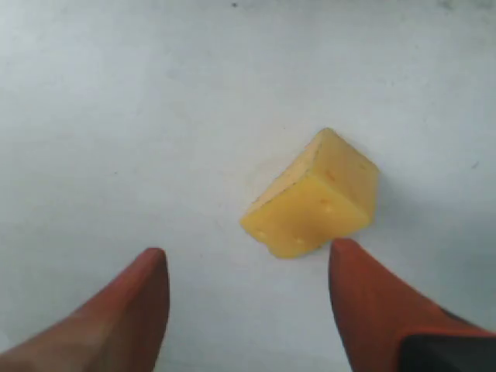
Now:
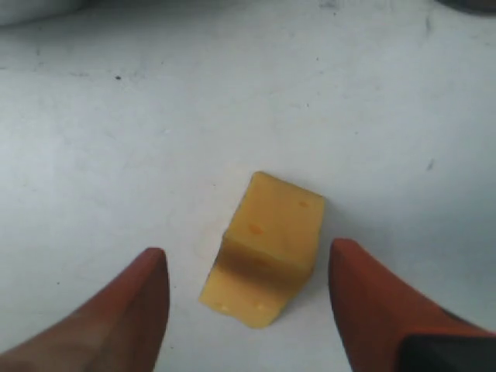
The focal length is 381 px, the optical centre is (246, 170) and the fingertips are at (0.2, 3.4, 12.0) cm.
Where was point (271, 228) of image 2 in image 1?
[341, 178]
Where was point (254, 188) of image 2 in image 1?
[326, 141]
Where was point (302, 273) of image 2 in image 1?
[362, 221]
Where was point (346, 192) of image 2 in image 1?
[397, 166]
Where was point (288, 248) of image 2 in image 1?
[354, 198]
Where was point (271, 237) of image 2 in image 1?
[341, 185]
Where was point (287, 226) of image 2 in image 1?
[352, 180]
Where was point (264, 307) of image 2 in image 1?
[303, 241]
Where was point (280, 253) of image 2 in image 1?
[347, 200]
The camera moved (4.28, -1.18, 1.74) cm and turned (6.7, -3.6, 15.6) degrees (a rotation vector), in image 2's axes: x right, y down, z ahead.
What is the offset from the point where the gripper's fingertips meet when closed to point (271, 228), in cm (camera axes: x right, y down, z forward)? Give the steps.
In image 1: (341, 178)
Lens distortion: small
Corrected for the turn = (341, 178) rotated by (-6.7, 3.6, -15.6) degrees = (372, 193)
Parallax in x = 372 - 271 = 101 px
Pixels from centre = 372 - 246 = 126 px
Depth = (focal length × move right - pixels from centre × move ahead) / parallax = (381 × 4.28 - 126 × 1.74) / 101 = (1630.68 - 219.24) / 101 = 1411.44 / 101 = 14.0 cm
Right of the camera = (x - centre x) × depth / focal length = (271 - 246) × 14.0 / 381 = 0.9 cm
Down from the camera = (y - centre y) × depth / focal length = (228 - 170) × 14.0 / 381 = 2.1 cm
From the fingertips = (right, down, depth) - fingertips = (0.9, 2.1, 14.0) - (0.2, 3.4, 12.0) = (0.7, -1.3, 2.0) cm
Is that point where the fingertips would close? no
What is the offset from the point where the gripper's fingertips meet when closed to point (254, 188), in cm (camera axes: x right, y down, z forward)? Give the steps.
In image 1: (326, 141)
Lens distortion: small
Corrected for the turn = (326, 141) rotated by (-6.7, 3.6, -15.6) degrees = (346, 161)
Parallax in x = 346 - 254 = 92 px
Pixels from centre = 346 - 246 = 100 px
Depth = (focal length × move right - pixels from centre × move ahead) / parallax = (381 × 4.28 - 100 × 1.74) / 92 = (1630.68 - 174) / 92 = 1456.68 / 92 = 15.8 cm
Right of the camera = (x - centre x) × depth / focal length = (254 - 246) × 15.8 / 381 = 0.3 cm
Down from the camera = (y - centre y) × depth / focal length = (188 - 170) × 15.8 / 381 = 0.7 cm
From the fingertips = (right, down, depth) - fingertips = (0.3, 0.7, 15.8) - (0.2, 3.4, 12.0) = (0.1, -2.7, 3.8) cm
Is that point where the fingertips would close? no
